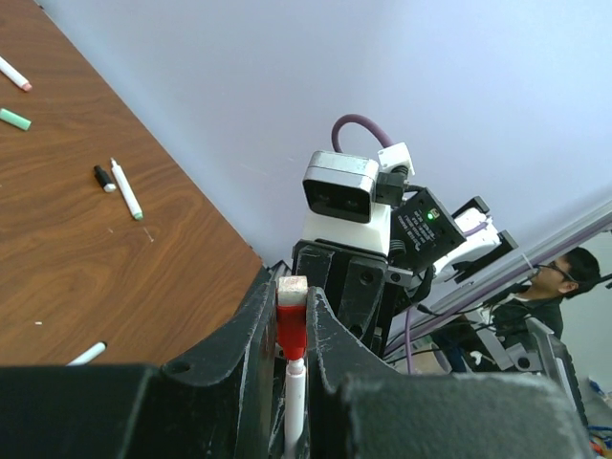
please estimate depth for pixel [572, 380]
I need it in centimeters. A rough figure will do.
58 cm
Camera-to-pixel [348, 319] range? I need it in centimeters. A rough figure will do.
22 cm
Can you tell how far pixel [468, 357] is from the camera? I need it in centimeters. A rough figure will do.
135 cm
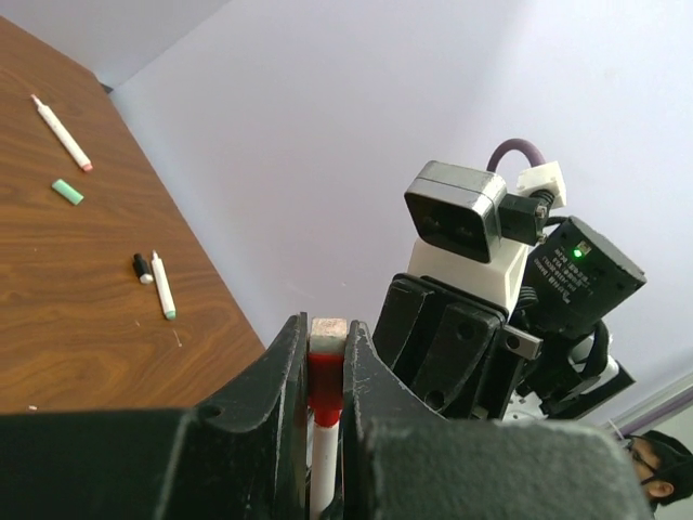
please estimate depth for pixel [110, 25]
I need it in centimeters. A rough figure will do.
71 cm
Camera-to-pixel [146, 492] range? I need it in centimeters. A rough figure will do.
4 cm
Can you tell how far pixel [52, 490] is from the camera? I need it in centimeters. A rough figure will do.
3 cm
